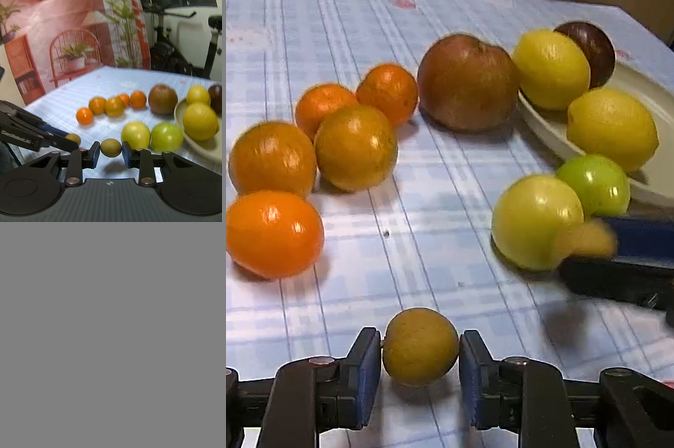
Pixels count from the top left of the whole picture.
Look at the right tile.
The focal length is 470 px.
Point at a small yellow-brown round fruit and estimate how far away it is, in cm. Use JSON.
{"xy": [418, 343], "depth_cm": 14.4}
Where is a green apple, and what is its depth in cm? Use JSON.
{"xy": [598, 181], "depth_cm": 23.5}
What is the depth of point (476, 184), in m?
0.271
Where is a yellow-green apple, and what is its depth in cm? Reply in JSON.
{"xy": [535, 218], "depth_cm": 21.3}
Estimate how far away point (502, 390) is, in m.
0.104
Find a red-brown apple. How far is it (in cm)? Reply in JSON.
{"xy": [465, 81], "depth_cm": 26.8}
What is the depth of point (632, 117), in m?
0.265
